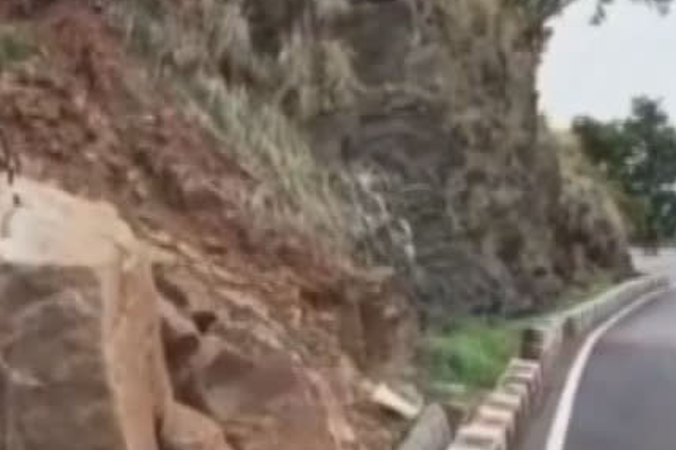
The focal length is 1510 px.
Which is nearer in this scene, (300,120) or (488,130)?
(300,120)

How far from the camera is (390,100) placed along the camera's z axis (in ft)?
45.4

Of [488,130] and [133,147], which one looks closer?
[133,147]

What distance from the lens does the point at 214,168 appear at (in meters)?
8.71

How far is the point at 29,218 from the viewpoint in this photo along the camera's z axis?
556cm

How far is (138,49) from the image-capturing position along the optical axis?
9.27 m

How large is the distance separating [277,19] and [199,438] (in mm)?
6143

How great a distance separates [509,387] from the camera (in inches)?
446

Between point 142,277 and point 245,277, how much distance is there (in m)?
2.22

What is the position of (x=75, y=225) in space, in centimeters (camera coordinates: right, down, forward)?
(-100, 0, 569)

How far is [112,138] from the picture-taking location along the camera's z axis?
8.11 metres

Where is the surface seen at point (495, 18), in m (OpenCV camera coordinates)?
(1.88, -2.48, 18.40)

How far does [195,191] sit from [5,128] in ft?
3.66

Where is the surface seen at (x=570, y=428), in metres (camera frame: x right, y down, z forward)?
(1.70, 1.49, 11.11)

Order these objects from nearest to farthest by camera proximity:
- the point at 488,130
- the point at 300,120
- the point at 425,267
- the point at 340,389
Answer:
the point at 340,389 → the point at 300,120 → the point at 425,267 → the point at 488,130

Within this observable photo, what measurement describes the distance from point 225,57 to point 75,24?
1652 millimetres

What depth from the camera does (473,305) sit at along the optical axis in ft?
50.8

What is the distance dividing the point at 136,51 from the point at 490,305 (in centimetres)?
773

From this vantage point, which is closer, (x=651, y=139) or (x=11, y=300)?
(x=11, y=300)

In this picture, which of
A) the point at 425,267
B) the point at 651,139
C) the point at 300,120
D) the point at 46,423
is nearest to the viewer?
the point at 46,423

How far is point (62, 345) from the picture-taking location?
5234 mm

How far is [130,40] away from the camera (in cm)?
921

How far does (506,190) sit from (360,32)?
4655 mm
